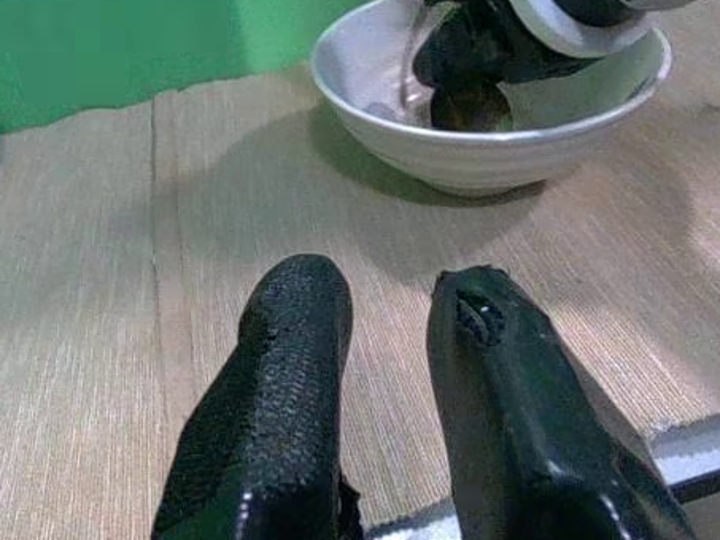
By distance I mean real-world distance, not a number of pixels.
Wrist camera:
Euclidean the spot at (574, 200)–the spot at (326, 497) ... 27.4 cm
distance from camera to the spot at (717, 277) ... 27.0 cm
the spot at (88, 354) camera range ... 27.2 cm
